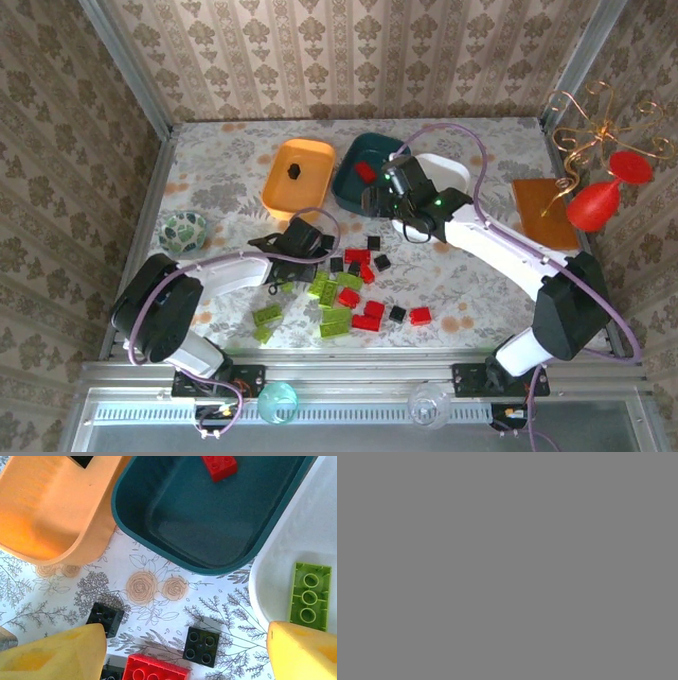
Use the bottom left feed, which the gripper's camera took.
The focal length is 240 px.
Operator: How wide do my fingers need to spread to hold the black brick near (201, 645)?
1) 3 centimeters
2) 5 centimeters
3) 7 centimeters
4) 2 centimeters
Robot: 1) 3 centimeters
Operator: Looking at this photo, what's the depth of the orange container near (24, 508)?
1) 50 centimeters
2) 33 centimeters
3) 22 centimeters
Robot: 2) 33 centimeters
